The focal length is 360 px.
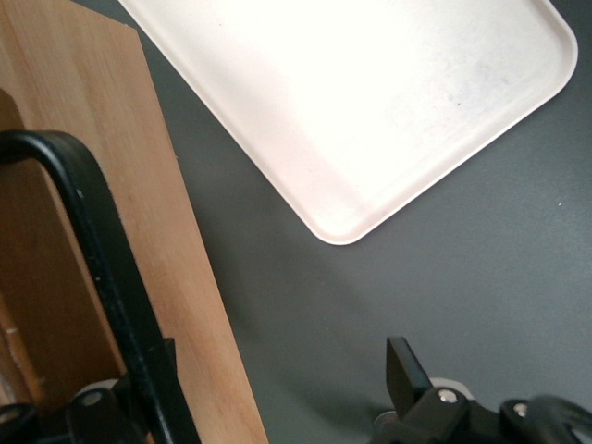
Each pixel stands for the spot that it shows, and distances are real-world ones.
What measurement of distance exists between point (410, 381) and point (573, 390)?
0.37 metres

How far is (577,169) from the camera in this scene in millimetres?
305

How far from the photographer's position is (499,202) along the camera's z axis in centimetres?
32.6

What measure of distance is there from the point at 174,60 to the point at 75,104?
23.4cm

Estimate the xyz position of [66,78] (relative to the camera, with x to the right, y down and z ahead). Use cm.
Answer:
(-10.0, -6.2, 15.1)

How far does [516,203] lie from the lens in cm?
32.3

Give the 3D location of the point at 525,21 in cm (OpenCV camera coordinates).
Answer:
(18.3, -16.3, 28.7)

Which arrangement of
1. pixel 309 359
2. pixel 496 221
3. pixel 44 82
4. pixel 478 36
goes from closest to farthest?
pixel 44 82, pixel 478 36, pixel 496 221, pixel 309 359

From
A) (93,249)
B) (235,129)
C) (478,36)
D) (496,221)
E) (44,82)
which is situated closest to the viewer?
(93,249)

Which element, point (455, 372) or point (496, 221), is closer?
point (496, 221)

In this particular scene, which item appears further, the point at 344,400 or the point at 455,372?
the point at 344,400

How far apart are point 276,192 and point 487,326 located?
25.5 cm

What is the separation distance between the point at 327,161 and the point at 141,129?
0.19 meters

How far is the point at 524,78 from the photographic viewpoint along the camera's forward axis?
29.6 centimetres

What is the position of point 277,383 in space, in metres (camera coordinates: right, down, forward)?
(-0.028, 0.197, 0.434)

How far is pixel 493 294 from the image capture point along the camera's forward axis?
1.143ft

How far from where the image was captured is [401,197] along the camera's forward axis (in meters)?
0.34

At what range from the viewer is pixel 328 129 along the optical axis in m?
0.34

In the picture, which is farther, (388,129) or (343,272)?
(343,272)

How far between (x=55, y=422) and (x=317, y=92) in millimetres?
308

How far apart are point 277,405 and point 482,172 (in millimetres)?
357

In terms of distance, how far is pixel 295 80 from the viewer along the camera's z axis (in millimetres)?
336

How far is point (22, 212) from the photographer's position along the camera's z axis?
11.9cm
